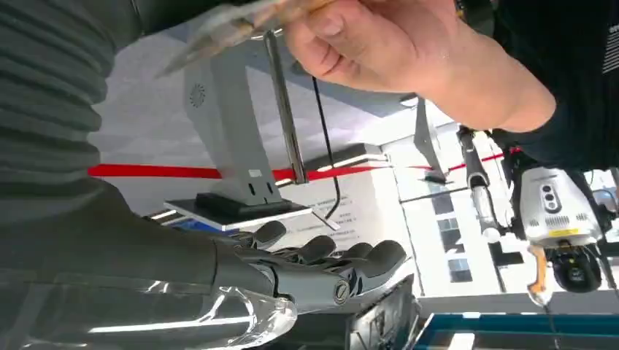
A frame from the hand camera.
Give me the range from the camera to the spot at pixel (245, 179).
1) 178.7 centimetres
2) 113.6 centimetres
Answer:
2
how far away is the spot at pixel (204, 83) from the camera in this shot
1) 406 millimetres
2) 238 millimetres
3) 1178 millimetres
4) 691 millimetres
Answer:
3
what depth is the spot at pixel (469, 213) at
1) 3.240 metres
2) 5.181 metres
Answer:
2
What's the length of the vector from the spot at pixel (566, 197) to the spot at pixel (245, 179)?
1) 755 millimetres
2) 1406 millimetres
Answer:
2
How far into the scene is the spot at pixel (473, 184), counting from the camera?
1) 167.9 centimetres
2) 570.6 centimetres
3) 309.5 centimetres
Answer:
1
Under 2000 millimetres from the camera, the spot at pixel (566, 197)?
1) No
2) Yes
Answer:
2
